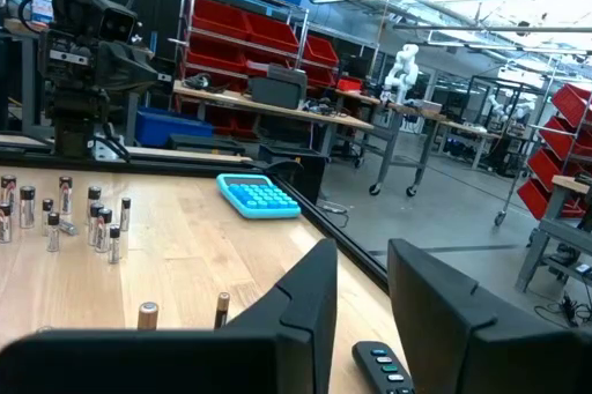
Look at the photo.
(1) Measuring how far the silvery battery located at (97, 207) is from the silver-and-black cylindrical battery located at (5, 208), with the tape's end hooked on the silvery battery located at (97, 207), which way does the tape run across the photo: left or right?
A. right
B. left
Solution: B
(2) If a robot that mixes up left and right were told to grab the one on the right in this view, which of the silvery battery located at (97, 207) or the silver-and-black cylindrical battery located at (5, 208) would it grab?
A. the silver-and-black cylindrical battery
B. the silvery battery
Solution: A
